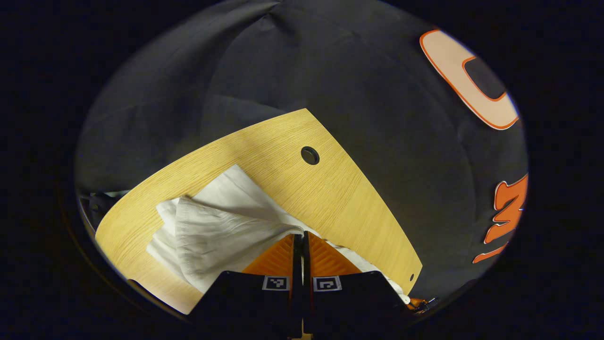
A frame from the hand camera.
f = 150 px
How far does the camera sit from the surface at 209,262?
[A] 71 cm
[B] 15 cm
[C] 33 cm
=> B
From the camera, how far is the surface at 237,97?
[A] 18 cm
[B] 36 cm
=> B
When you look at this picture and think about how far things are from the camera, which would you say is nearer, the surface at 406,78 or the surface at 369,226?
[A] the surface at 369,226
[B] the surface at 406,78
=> B
